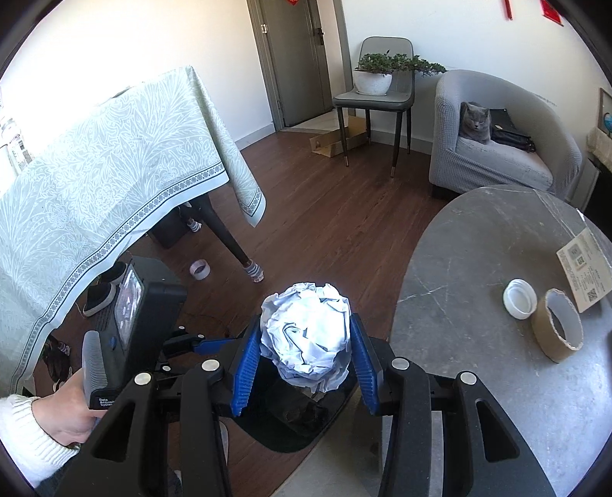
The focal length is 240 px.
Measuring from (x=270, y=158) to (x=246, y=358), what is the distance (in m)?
1.701

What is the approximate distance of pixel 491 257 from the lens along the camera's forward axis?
0.155 meters

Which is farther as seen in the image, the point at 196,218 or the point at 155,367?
the point at 196,218

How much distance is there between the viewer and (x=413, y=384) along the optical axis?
0.200 feet

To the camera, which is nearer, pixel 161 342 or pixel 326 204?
pixel 161 342

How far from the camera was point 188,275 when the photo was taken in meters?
0.915

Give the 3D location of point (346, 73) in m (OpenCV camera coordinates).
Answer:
(0.291, -1.258, 1.333)

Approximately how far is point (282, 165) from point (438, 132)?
101.4 centimetres

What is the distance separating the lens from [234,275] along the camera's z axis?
88.0 centimetres

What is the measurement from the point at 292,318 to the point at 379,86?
1.357 meters

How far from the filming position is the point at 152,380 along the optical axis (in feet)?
0.197

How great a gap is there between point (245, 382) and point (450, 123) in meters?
1.002

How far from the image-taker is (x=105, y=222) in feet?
1.051

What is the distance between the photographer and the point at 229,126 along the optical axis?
1.751 metres

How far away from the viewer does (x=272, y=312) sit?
107mm

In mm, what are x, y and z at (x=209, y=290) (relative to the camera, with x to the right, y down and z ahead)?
(-369, 160, 843)

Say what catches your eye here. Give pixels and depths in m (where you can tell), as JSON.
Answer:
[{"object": "crumpled paper ball", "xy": [305, 337], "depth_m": 0.094}, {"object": "bottle cap", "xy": [520, 299]}]

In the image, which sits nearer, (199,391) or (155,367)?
(199,391)
